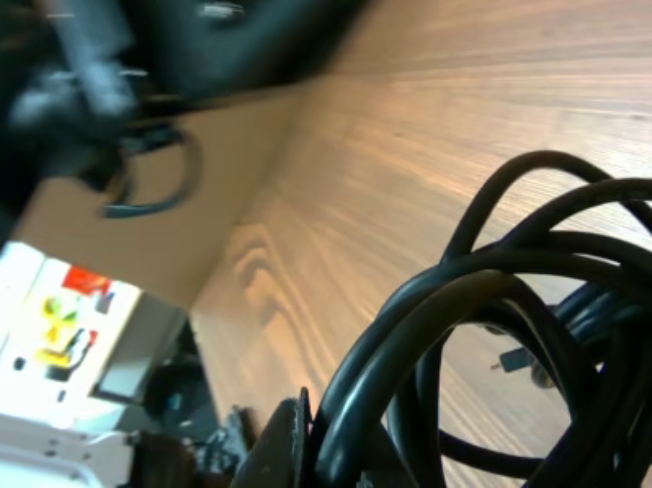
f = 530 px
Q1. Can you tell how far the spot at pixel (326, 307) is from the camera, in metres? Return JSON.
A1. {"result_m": 0.615}

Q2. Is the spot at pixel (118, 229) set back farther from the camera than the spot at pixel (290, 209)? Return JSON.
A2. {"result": true}

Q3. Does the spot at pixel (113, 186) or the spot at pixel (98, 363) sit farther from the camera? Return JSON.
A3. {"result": "spot at pixel (98, 363)"}

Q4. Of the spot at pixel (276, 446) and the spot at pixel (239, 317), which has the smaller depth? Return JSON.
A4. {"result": "spot at pixel (276, 446)"}

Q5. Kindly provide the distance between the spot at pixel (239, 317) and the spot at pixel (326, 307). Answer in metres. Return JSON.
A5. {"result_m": 0.249}

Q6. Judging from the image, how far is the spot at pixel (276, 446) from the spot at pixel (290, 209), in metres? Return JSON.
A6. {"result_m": 0.751}

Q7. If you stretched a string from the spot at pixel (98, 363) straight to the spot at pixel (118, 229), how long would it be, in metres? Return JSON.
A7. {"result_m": 1.461}

